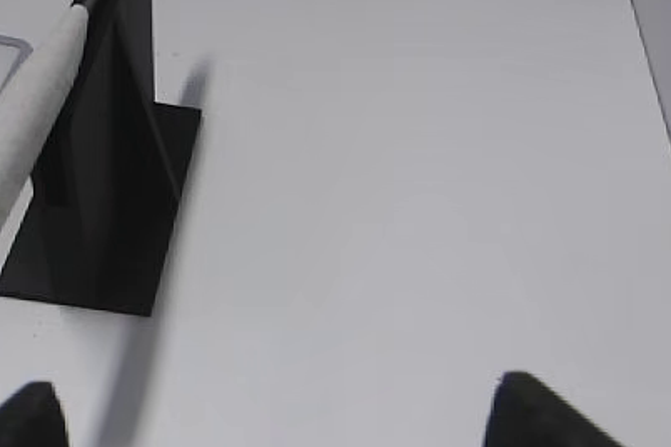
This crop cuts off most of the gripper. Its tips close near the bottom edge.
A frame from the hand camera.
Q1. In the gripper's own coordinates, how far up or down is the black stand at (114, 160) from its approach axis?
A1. Down: 4.4 centimeters.

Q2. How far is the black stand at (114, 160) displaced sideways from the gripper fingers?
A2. Left: 7.7 centimeters.

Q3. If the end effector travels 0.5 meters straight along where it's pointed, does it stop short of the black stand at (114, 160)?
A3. No.

